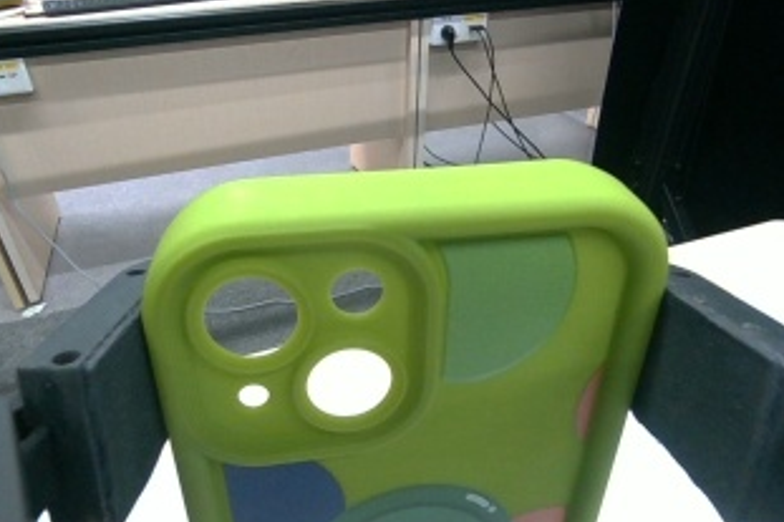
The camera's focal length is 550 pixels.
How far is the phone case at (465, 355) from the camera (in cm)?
8.1
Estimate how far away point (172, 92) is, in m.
1.401
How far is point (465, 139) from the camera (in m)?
2.381
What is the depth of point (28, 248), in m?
1.566
